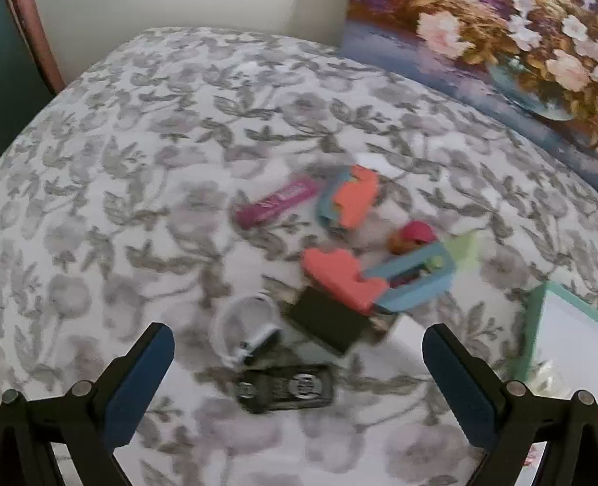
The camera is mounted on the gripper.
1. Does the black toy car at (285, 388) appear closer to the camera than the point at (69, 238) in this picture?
yes
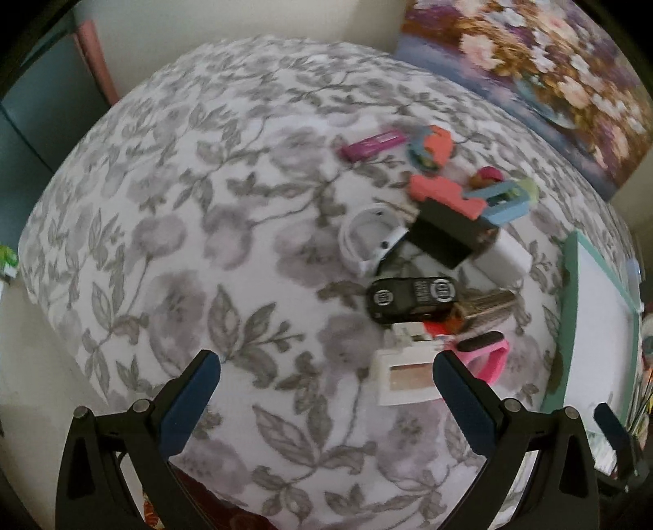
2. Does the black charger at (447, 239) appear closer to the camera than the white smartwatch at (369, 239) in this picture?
yes
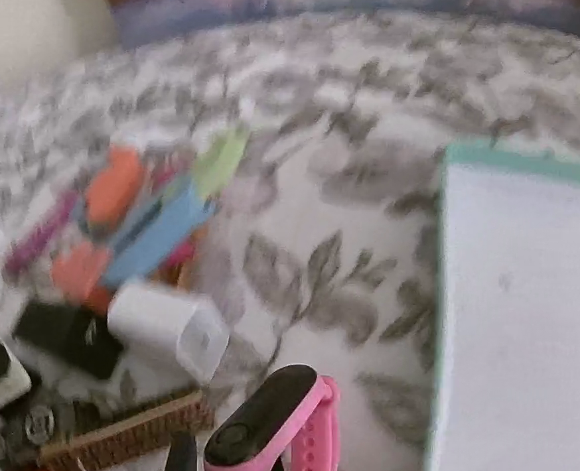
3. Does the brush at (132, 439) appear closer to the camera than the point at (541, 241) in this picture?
yes
